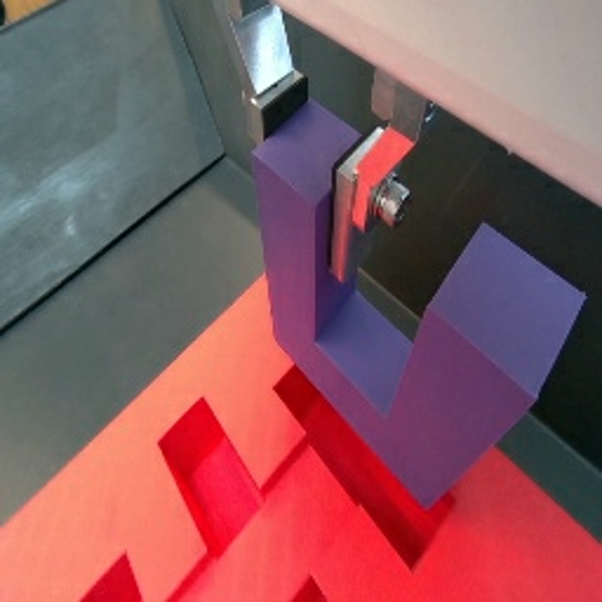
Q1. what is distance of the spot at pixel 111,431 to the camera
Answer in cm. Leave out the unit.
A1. 23.0

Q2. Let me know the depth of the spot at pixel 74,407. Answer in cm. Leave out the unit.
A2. 31.3

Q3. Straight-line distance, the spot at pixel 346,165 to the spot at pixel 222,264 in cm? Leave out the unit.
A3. 26.8

